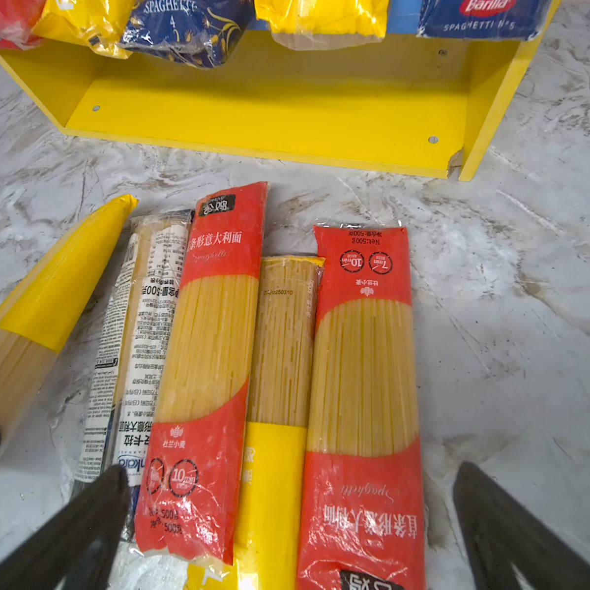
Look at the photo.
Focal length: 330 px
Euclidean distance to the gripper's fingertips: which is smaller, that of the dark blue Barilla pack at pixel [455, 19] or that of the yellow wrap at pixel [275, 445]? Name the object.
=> The yellow wrap.
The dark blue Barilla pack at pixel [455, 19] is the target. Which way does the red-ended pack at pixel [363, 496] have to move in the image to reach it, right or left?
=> Right.
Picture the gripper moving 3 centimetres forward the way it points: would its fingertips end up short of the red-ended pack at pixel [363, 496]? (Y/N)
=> Y.
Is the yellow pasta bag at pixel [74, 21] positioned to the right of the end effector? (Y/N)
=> N.
